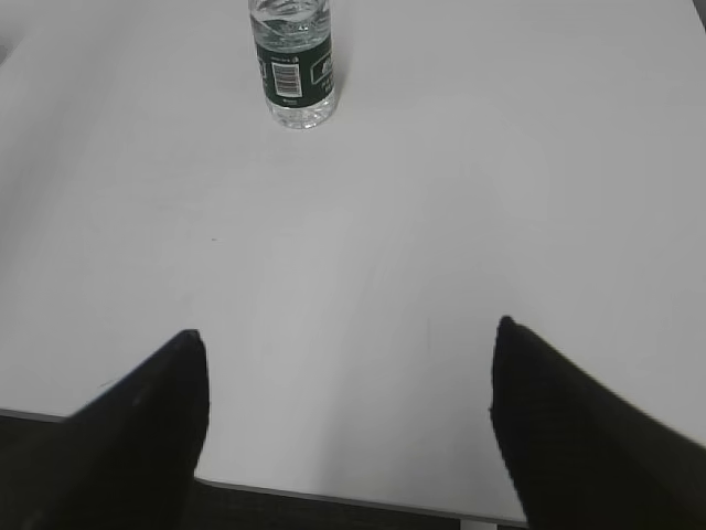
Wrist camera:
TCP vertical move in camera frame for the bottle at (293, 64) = up
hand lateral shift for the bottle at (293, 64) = left: 4 cm
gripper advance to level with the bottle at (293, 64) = 34 cm
